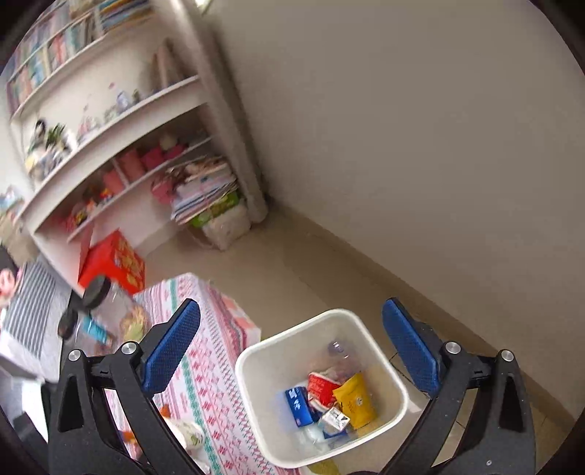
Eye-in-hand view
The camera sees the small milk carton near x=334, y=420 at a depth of 30.6 centimetres.
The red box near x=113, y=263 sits 77.0 centimetres from the camera.
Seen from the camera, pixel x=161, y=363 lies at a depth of 6.4 centimetres.
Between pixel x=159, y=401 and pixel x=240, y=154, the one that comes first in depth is pixel x=159, y=401.
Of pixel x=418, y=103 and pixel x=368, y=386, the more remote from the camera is pixel x=368, y=386.
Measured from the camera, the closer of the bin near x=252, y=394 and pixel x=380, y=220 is the bin near x=252, y=394.
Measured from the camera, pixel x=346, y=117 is 42.2 centimetres away.
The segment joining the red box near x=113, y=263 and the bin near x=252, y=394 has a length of 89.4 centimetres.
